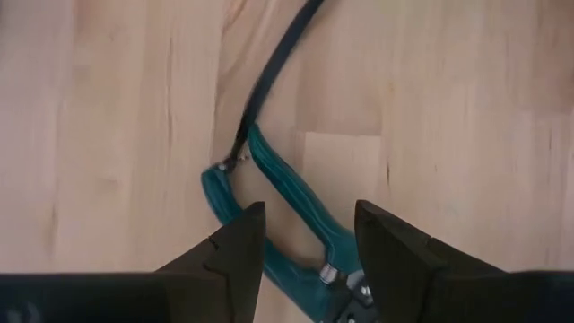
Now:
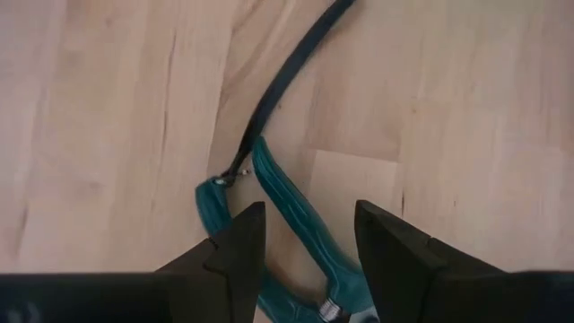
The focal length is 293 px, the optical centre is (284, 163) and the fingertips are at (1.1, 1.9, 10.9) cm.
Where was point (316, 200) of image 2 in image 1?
[310, 177]
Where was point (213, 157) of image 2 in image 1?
[215, 145]
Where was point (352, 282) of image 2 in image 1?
[346, 244]
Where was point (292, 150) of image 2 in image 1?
[285, 134]
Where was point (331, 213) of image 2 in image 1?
[323, 188]
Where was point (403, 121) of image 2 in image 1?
[382, 98]
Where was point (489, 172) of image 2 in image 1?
[464, 139]
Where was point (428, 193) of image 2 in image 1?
[410, 162]
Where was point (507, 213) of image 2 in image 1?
[483, 177]
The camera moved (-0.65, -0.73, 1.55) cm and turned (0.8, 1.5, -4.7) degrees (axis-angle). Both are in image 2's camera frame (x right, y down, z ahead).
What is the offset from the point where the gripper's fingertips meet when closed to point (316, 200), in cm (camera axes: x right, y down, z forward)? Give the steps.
Match in image 1: (310, 177)
Lens distortion: small
With the camera's turn undone = (310, 177) rotated by (-0.8, -1.5, 4.7) degrees = (301, 183)
Disparity in y = 183 - 200 = -17 px
Pixels from centre = 183 - 163 = 20 px
Depth = (focal length * move down - pixels from centre * move ahead) / disparity = (293 * (-0.73) - 20 * 1.55) / (-17) = (-213.89 - 31) / (-17) = -244.89 / (-17) = 14.4 cm
Right of the camera = (x - centre x) * depth / focal length = (316 - 284) * 14.4 / 293 = 1.6 cm
Down from the camera = (y - centre y) * depth / focal length = (200 - 163) * 14.4 / 293 = 1.8 cm
Offset = (right, down, depth) - fingertips = (1.6, 1.8, 14.4) - (1.1, 1.9, 10.9) = (0.5, -0.1, 3.5) cm
Is that point where the fingertips would close? no
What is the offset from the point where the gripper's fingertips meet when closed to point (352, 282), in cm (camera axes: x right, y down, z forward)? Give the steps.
Match in image 1: (346, 244)
Lens distortion: small
With the camera's turn undone = (346, 244) rotated by (-0.8, -1.5, 4.7) degrees = (331, 253)
Disparity in y = 253 - 282 = -29 px
Pixels from centre = 253 - 163 = 90 px
Depth = (focal length * move down - pixels from centre * move ahead) / disparity = (293 * (-0.73) - 90 * 1.55) / (-29) = (-213.89 - 139.5) / (-29) = -353.39 / (-29) = 12.2 cm
Right of the camera = (x - centre x) * depth / focal length = (352 - 284) * 12.2 / 293 = 2.8 cm
Down from the camera = (y - centre y) * depth / focal length = (282 - 163) * 12.2 / 293 = 5.0 cm
Offset = (right, down, depth) - fingertips = (2.8, 5.0, 12.2) - (1.1, 1.9, 10.9) = (1.7, 3.1, 1.3) cm
Is that point where the fingertips would close? no
